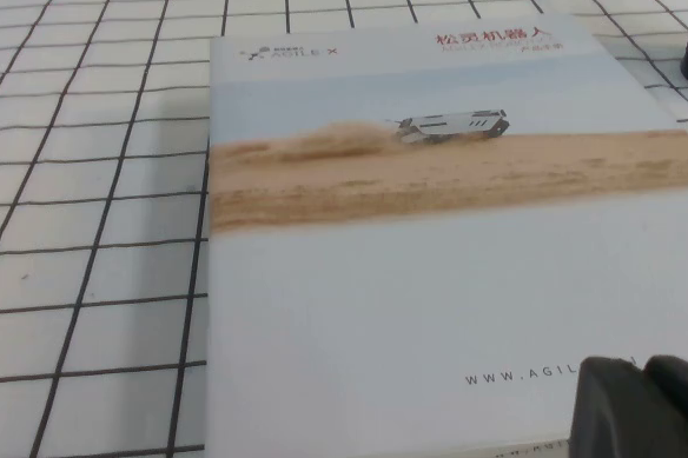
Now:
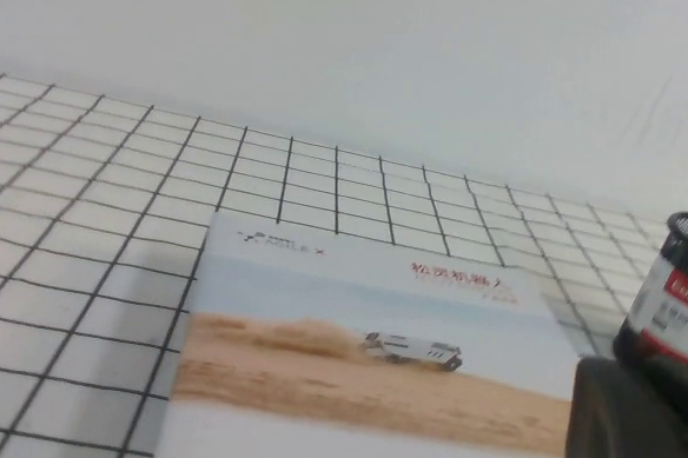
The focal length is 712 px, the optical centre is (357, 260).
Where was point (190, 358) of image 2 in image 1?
[219, 191]
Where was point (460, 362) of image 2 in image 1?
[506, 124]
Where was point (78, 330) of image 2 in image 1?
[115, 195]
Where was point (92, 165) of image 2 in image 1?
[85, 28]
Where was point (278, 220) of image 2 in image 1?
[288, 35]
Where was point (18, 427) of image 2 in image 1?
[84, 300]
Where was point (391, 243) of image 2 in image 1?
[414, 24]
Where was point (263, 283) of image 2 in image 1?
[279, 98]
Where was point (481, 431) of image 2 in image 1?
[541, 188]
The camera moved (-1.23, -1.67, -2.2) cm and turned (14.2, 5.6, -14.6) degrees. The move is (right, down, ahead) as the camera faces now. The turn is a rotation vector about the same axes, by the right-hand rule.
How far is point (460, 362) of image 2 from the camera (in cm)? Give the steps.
Same point in image 1: (506, 124)
Lens distortion: small
Corrected for the turn = (506, 124) rotated by (-14.2, -5.6, 14.6) degrees = (440, 333)
Disparity in y = 333 - 362 = -29 px
Pixels from centre = 333 - 260 = 73 px
Depth = (focal length * move down - pixels from centre * move ahead) / disparity = (712 * (-1.67) - 73 * (-2.2)) / (-29) = (-1189.04 - (-160.6)) / (-29) = -1028.44 / (-29) = 35.5 cm
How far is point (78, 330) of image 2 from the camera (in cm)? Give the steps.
Same point in image 1: (115, 195)
Lens distortion: small
Corrected for the turn = (115, 195) rotated by (-14.2, -5.6, 14.6) degrees = (38, 301)
Disparity in x = 38 - 78 = -40 px
Pixels from centre = 38 - 357 = -319 px
Depth = (focal length * move right - pixels from centre * move ahead) / disparity = (712 * (-1.23) - (-319) * (-2.2)) / (-40) = (-875.76 - 701.8) / (-40) = -1577.56 / (-40) = 39.4 cm
